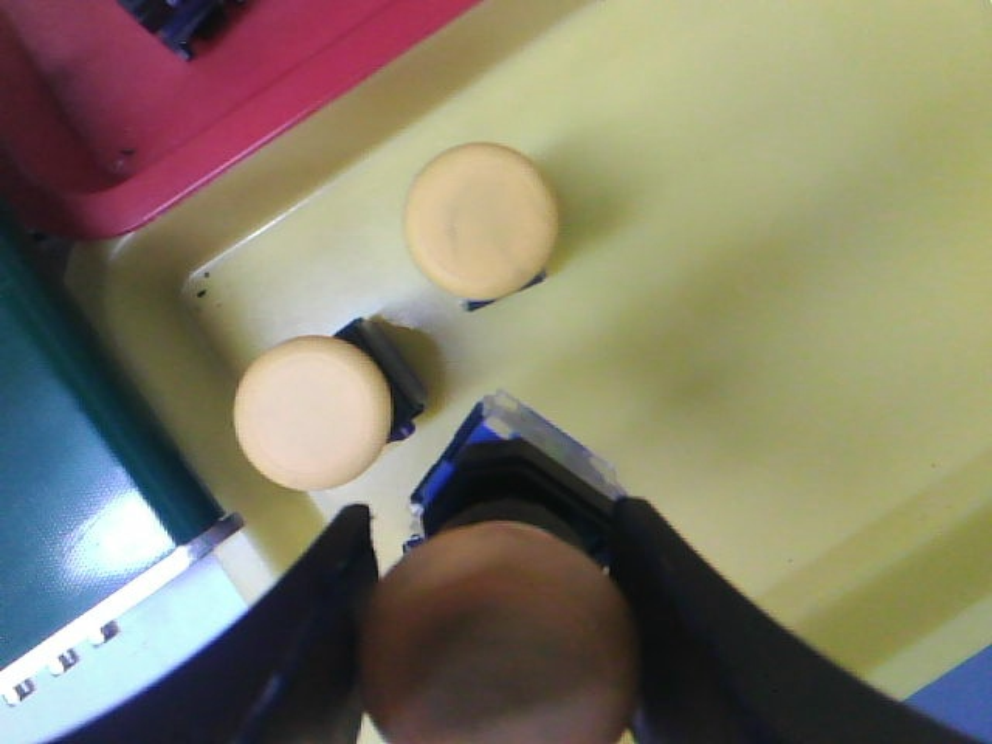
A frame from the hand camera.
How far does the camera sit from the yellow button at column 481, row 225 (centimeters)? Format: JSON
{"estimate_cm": 18.6}
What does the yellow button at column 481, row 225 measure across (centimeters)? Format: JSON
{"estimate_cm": 3.7}
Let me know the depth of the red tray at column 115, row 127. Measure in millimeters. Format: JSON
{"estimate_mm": 262}
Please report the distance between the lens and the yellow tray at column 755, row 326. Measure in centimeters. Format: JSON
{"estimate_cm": 26.2}
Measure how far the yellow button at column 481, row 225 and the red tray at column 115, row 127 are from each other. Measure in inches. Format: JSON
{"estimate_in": 6.0}
